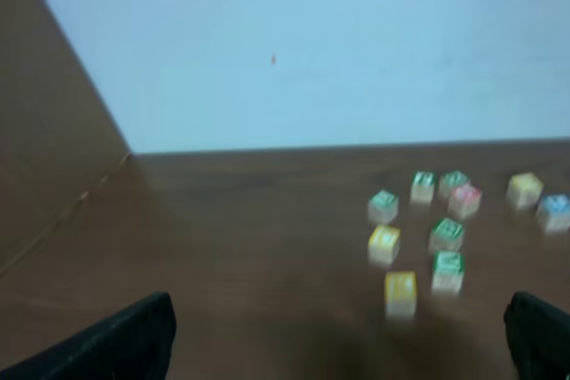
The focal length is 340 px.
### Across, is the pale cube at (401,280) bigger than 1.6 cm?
yes

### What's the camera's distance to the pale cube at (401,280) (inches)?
14.2 in

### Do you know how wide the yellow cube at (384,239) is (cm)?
3.7 cm

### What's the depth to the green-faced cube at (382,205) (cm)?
45.5 cm

